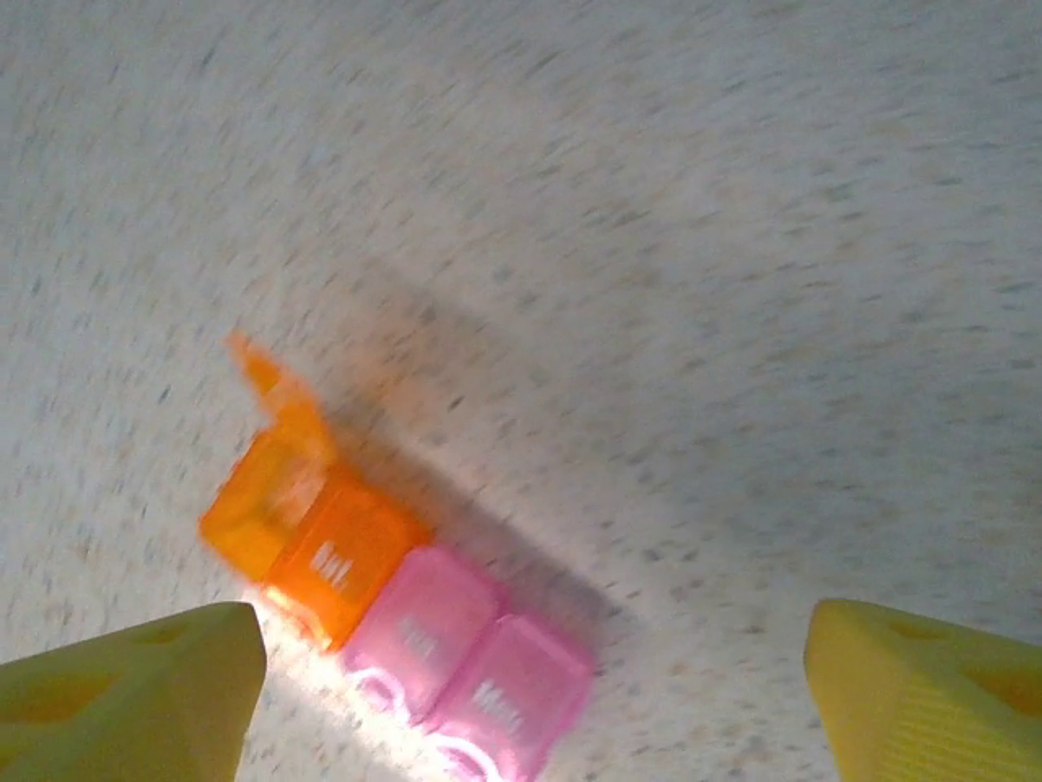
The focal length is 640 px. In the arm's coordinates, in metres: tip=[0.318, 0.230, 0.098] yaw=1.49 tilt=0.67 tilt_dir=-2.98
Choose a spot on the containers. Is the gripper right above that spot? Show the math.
Containers: at (399, 611)
Spot straight below the gripper: (591, 579)
Offset right in the image ≈ -0.048 m
Offset up in the image ≈ -0.007 m
Image right, in the arm's axes = (cos(yaw), sin(yaw)) = (cos(1.49), sin(1.49)) = (0.081, 0.997)
Image up, in the arm's axes = (-sin(yaw), cos(yaw)) = (-0.997, 0.081)
Move = offset right × image right + offset up × image up = -0.048 × (0.081, 0.997) + (-0.007) × (-0.997, 0.081) = (0.003, -0.048) m
Goal = tip + move = (0.318, 0.230) + (0.003, -0.048) = (0.321, 0.182) m
Distance to move = √(0.003² + (-0.048)²) = 0.048 m
Lined up (within 0.02 m)? 0.048 ≥ 0.02, so no
